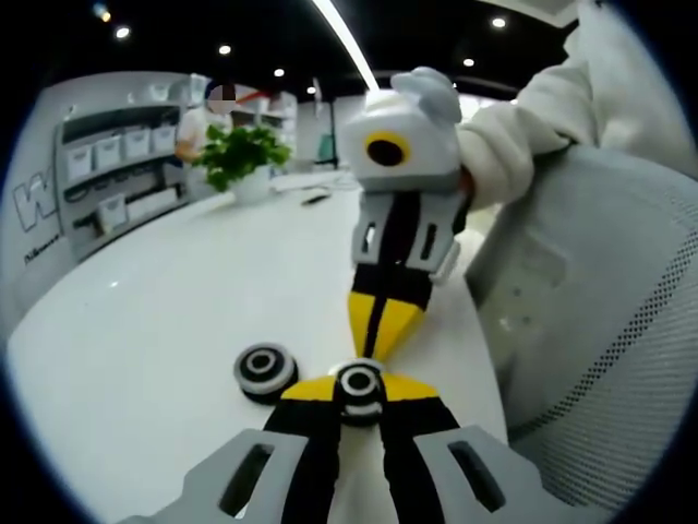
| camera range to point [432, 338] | 17 cm. |
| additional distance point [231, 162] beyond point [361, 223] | 45 cm. |
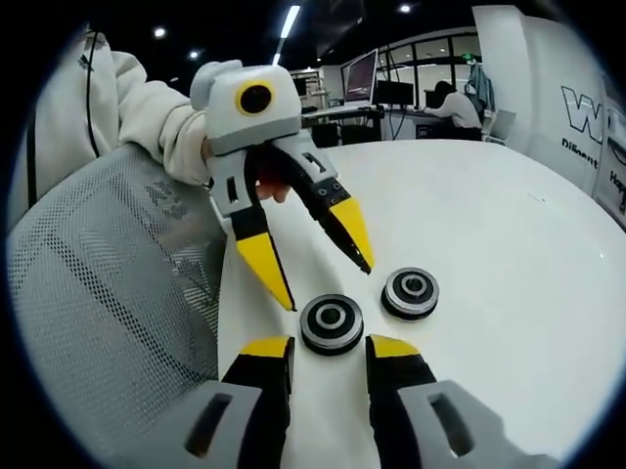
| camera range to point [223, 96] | 10 cm. |
